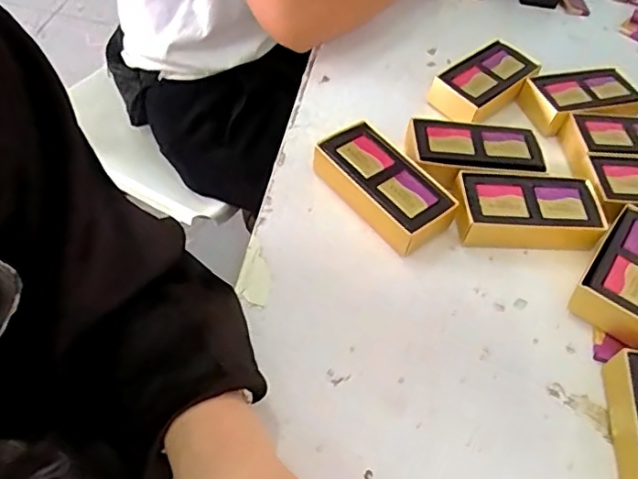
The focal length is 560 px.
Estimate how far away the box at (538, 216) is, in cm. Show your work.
Opposite edges: (456, 216), (606, 223)
Actual size ~ 12.4 cm
Size in pixels = sqrt((606 - 456)**2 + (223 - 216)**2) = 150 px
Depth = focal length * actual size / size in pixels = 560 * 12.4 / 150 = 46.3 cm
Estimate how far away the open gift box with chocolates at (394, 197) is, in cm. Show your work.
Opposite edges: (331, 134), (436, 236)
Actual size ~ 11.9 cm
Size in pixels = sqrt((436 - 331)**2 + (236 - 134)**2) = 146 px
Depth = focal length * actual size / size in pixels = 560 * 11.9 / 146 = 45.6 cm
